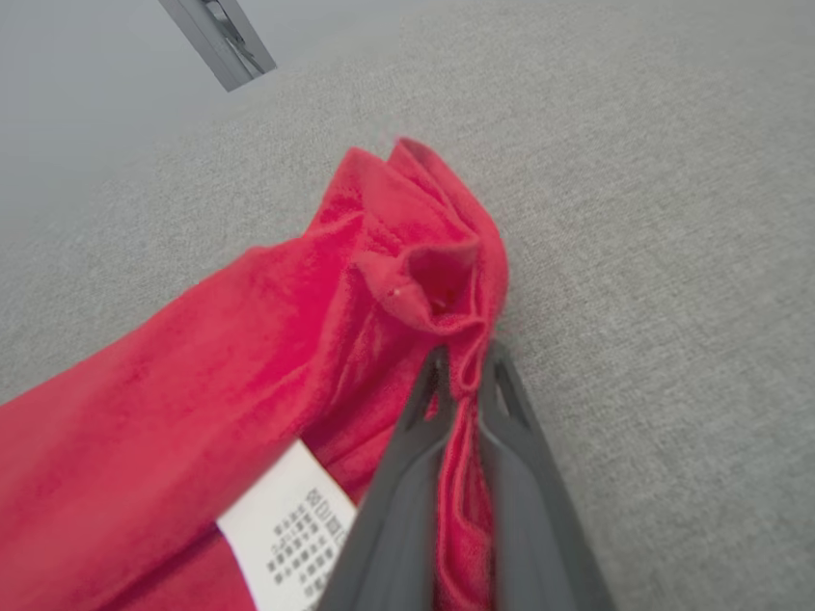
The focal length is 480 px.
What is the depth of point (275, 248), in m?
0.139
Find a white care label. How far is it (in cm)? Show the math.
Pixel: (292, 528)
Edges: (247, 585), (342, 491)
Size in the image = sqrt((342 - 247)**2 + (585 - 491)**2) = 134 px
Physical size ~ 2.6 cm
Depth = focal length * physical size / size in the image = 480 * 2.6 / 134 = 9.3 cm
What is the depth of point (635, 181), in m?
0.148
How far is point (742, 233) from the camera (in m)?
0.128
